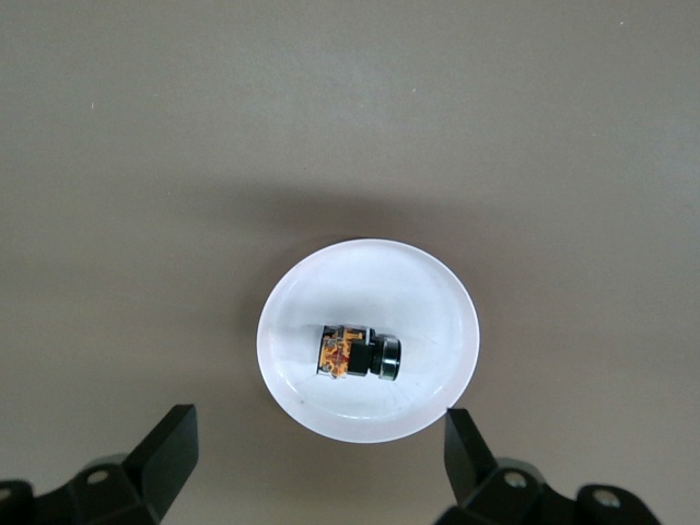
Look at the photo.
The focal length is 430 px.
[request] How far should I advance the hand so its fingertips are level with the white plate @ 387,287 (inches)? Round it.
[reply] roughly 8 inches
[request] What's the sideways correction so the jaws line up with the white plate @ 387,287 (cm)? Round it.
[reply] right 4 centimeters
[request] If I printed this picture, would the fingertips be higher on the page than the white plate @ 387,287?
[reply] no
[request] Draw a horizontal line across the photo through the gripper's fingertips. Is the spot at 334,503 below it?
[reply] yes
